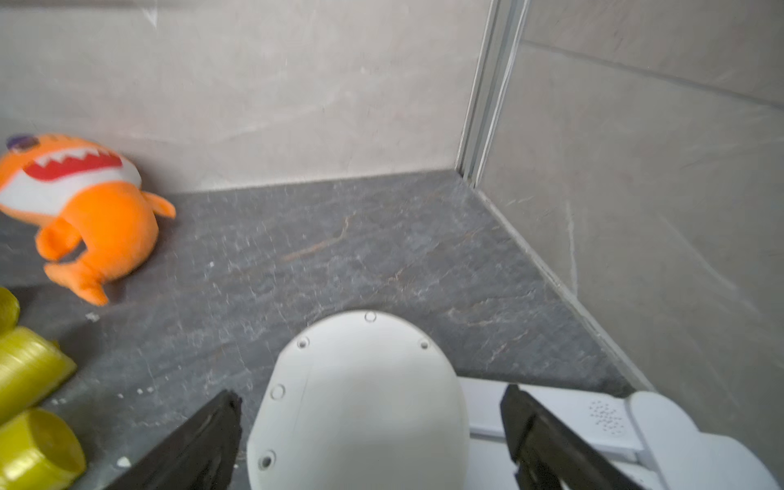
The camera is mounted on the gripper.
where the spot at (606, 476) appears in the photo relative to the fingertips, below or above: below
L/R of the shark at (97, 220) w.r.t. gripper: left
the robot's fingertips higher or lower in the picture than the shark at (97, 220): lower
